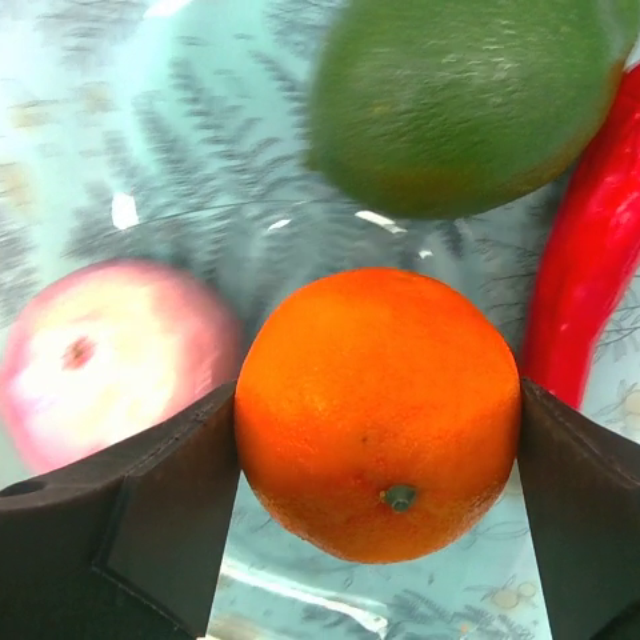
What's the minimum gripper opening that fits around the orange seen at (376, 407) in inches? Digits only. 2.7
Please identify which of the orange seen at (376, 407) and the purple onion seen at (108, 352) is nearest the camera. orange
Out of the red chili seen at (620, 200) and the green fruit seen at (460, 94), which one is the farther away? red chili
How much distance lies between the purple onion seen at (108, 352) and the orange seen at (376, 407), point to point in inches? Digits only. 3.6
